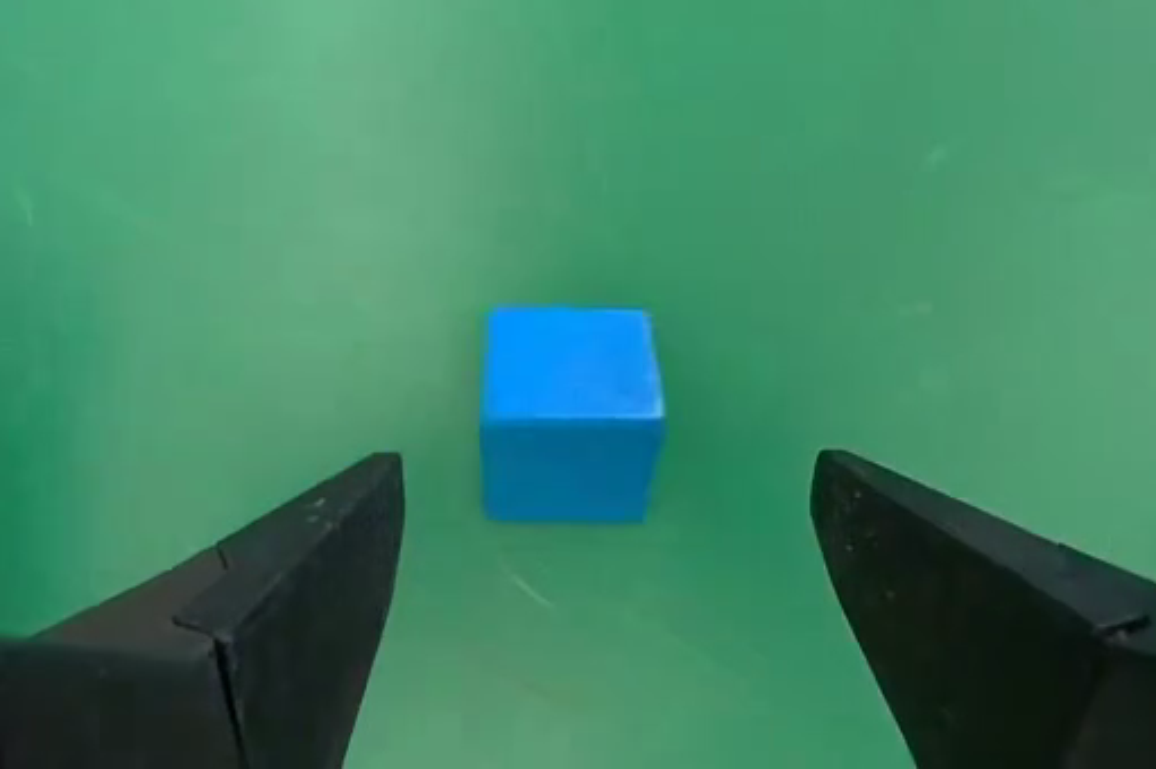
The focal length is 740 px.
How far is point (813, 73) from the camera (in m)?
0.150
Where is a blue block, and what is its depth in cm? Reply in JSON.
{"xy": [571, 421], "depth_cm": 11.7}
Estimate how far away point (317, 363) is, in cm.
14.2
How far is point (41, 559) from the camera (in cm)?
13.8
